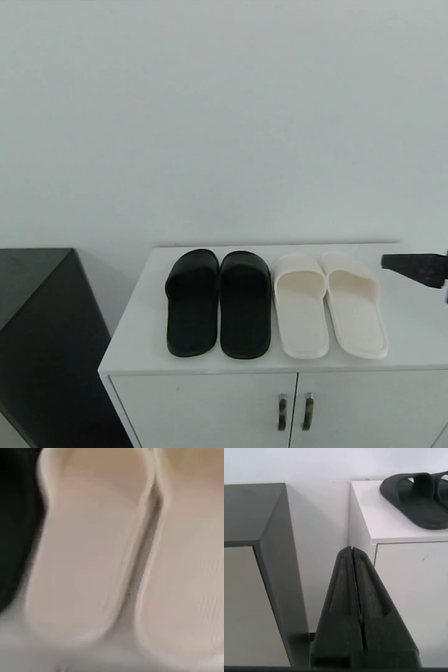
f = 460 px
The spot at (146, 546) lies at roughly 36 cm from the camera.
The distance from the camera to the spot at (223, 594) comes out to 32 cm.
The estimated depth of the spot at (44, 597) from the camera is 37 cm.
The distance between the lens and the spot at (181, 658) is 32 cm.
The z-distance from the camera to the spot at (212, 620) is 32 cm.
